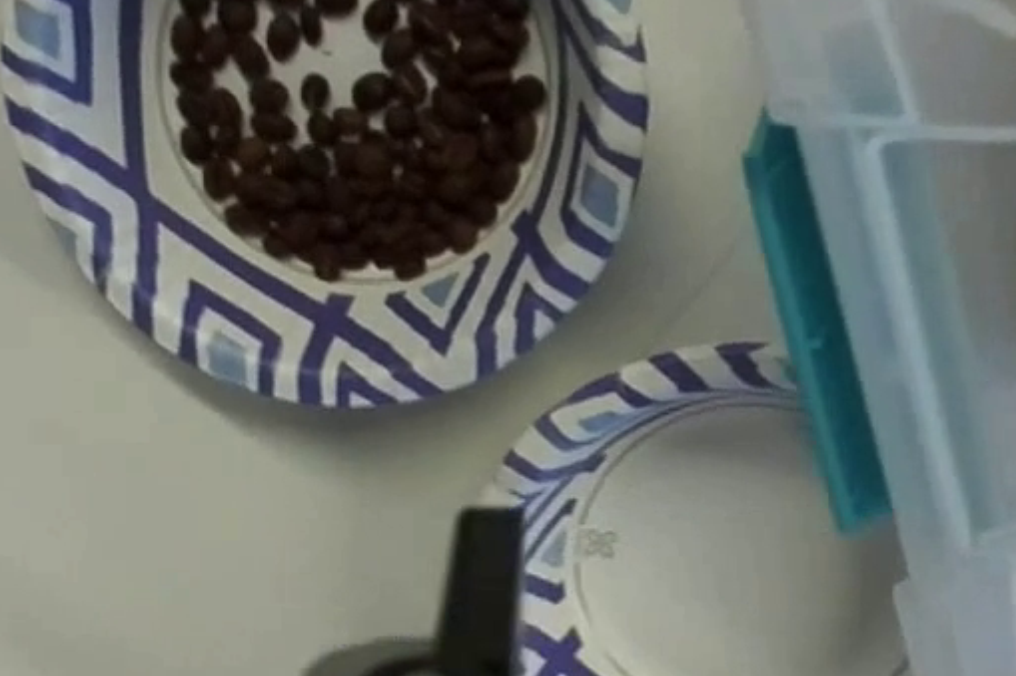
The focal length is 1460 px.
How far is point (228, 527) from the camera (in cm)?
42.2
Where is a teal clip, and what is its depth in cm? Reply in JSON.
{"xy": [815, 322], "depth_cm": 26.5}
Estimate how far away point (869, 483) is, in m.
0.27
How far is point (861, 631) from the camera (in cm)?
40.8
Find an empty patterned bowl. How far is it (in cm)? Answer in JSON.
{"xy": [741, 569], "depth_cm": 40.7}
